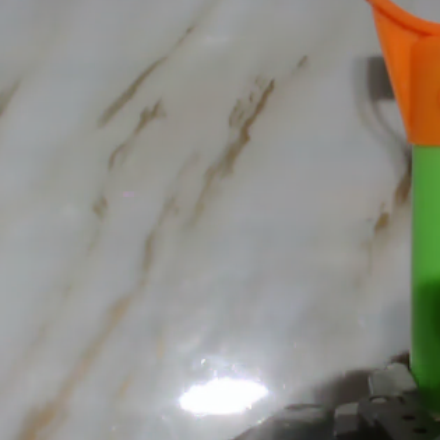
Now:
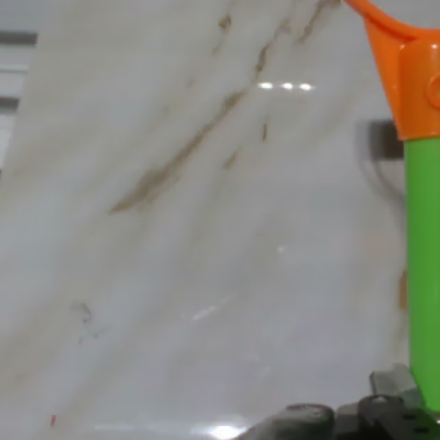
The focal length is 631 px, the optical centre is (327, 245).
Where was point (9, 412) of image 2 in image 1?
out of view
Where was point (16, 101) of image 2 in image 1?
out of view
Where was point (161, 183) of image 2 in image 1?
[48, 424]
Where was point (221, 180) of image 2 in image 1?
[116, 413]
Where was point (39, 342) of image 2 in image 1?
out of view
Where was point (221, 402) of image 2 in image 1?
out of view
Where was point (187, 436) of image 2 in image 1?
out of view
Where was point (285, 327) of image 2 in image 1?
out of view
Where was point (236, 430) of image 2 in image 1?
out of view
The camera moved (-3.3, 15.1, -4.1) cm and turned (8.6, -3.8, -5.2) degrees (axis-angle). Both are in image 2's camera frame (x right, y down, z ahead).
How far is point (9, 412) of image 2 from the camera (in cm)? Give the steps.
Same point in image 1: out of view, so can't triangulate
Depth ≈ 29.6 cm
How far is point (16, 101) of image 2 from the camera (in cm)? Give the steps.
Same point in image 1: out of view, so can't triangulate
Depth ≈ 35.4 cm
